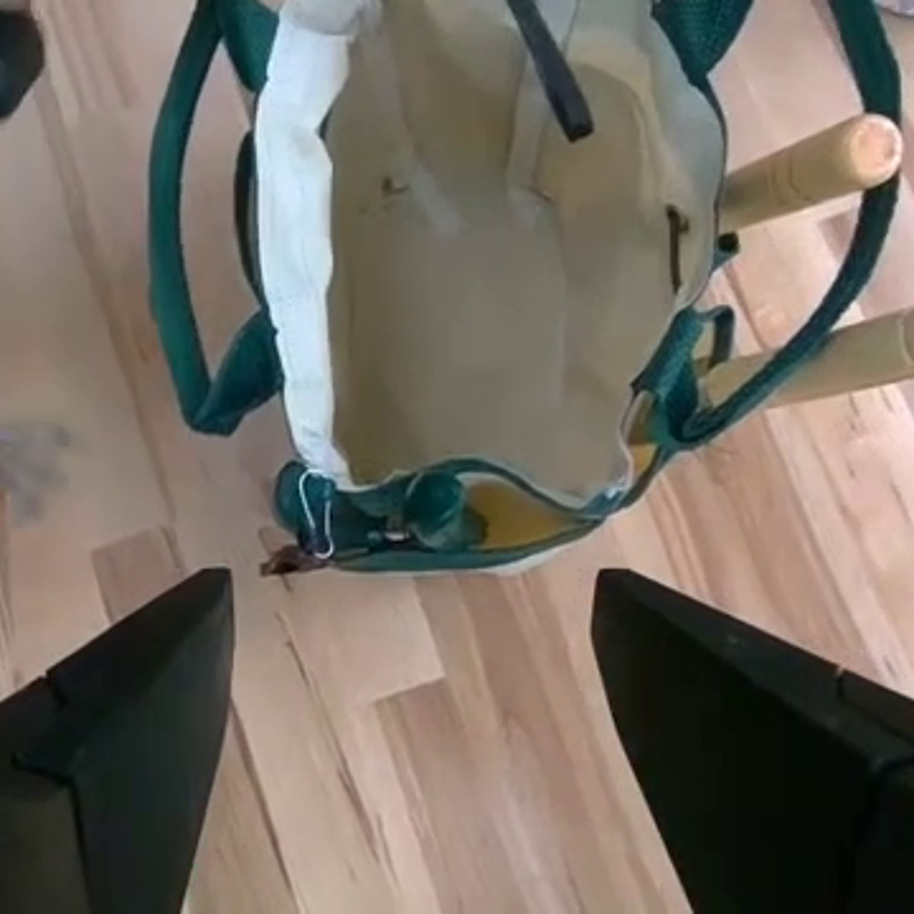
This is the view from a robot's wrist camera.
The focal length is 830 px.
<question>Does a rightward nudge carry the wooden handle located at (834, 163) away from the centre or toward the centre of the image?</question>
<answer>away from the centre</answer>
<question>Would pushing the wooden handle toward the gripper mean moving it rightward in the camera's view?</question>
<answer>no</answer>
